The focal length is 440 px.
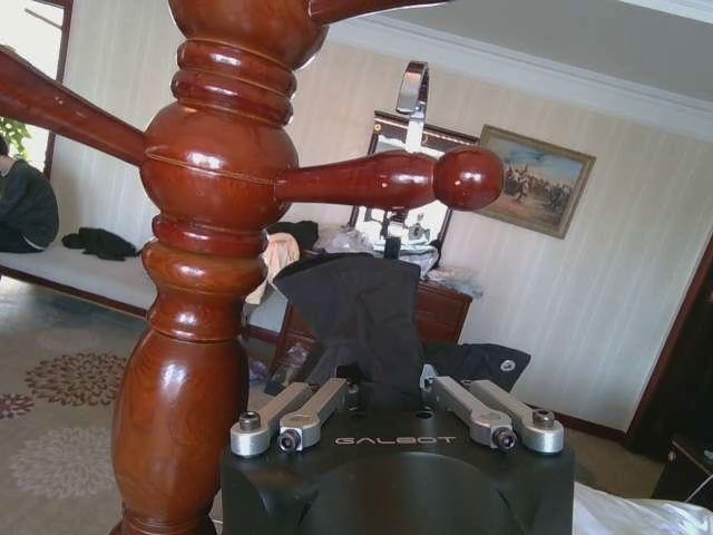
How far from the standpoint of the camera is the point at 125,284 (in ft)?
9.25

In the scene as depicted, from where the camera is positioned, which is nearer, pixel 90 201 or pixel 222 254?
pixel 222 254

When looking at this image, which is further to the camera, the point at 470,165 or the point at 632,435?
the point at 632,435

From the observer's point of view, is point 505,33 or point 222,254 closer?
point 222,254

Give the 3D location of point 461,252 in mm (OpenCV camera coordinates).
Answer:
(776, -158, 3316)

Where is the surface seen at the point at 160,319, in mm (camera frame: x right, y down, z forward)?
(-114, 26, 251)

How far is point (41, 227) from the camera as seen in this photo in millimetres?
2866

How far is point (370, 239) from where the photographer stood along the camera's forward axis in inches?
119.87

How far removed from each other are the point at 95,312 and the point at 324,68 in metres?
2.43

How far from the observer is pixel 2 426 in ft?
6.14

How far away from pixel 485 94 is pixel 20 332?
340.3 cm

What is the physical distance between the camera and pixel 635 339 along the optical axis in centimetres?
331.9

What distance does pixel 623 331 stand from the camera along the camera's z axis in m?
3.32

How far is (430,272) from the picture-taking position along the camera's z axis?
2.98 meters

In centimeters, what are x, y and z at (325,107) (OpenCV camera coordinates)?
(-24.3, -121.9, 321.9)

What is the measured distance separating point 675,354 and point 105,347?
394.3 centimetres

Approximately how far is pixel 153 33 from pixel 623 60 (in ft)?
10.66

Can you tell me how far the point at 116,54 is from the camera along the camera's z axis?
10.763 ft

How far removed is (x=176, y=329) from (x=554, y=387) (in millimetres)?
3689

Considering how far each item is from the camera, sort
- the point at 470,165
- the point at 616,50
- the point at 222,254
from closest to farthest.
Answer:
the point at 470,165
the point at 222,254
the point at 616,50

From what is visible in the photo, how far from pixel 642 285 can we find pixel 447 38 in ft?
7.54

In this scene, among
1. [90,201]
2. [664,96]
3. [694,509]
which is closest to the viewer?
[694,509]

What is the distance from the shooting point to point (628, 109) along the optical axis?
3.05 metres
